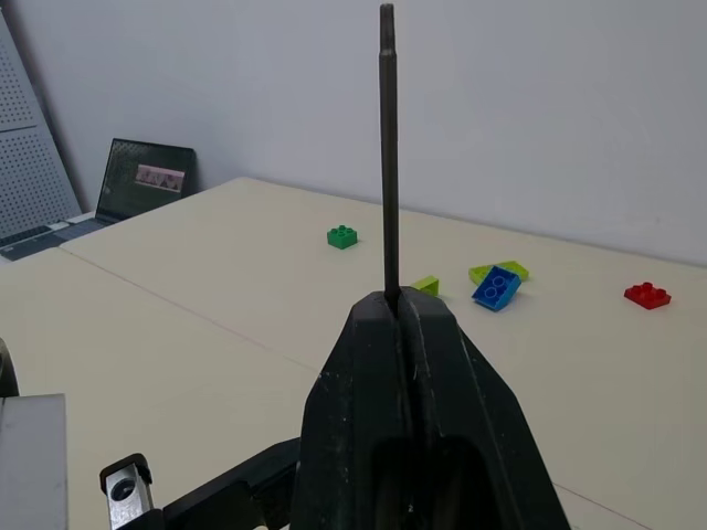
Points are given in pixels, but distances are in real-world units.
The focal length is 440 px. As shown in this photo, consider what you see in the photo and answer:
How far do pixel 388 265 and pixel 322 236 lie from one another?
55.8 centimetres

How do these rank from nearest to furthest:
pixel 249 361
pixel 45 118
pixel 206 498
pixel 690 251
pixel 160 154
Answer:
pixel 206 498 → pixel 249 361 → pixel 690 251 → pixel 160 154 → pixel 45 118

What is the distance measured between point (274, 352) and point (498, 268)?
25.6 cm

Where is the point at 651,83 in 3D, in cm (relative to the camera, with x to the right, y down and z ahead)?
(34.3, -20.4, 47.5)

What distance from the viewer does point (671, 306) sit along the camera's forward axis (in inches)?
17.87

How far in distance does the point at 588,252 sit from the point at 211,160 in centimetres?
80.4

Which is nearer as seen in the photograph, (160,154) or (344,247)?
(344,247)

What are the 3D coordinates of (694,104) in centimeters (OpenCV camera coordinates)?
(37.8, -17.5, 46.0)

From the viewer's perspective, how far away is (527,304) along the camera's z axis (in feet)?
1.541

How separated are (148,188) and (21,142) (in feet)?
1.975

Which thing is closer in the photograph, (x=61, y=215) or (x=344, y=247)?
(x=344, y=247)

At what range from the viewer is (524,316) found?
45.2 cm

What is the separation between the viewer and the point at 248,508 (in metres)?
0.131

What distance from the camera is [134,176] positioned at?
1173 mm

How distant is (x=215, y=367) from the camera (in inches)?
16.12

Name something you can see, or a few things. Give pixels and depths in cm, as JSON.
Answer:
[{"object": "thin grey rod", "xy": [387, 155], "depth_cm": 8.8}]

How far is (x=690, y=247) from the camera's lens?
51.6cm

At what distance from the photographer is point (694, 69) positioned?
1.472ft
